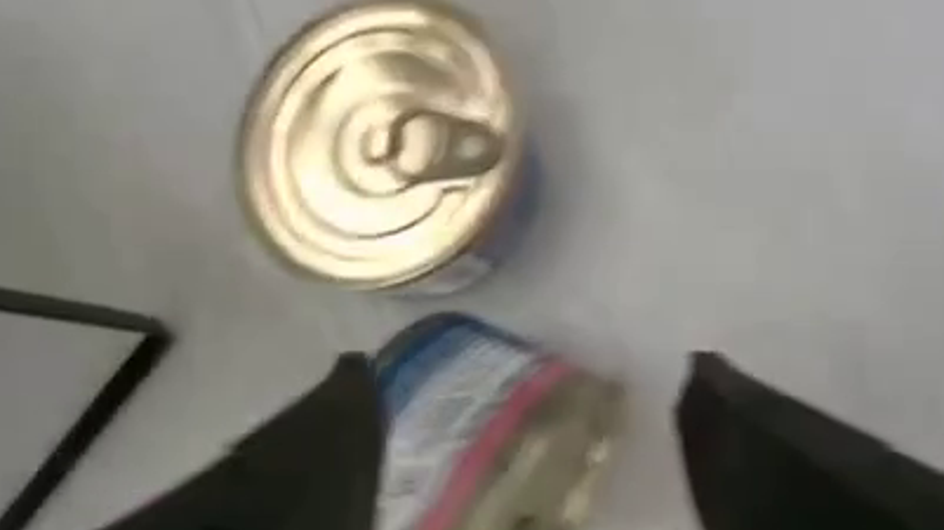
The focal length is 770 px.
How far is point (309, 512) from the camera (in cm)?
6.9
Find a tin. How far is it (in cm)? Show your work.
Position in the image: (387, 161)
Edge pixels: (246, 211), (509, 103)
Apparent size = sqrt((509 - 246)^2 + (211 - 103)^2) = 284 px
True size ≈ 7.9 cm
Depth = focal length * true size / apparent size = 770 * 7.9 / 284 = 21.4 cm
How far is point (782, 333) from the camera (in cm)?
21.0
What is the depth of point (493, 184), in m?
0.193
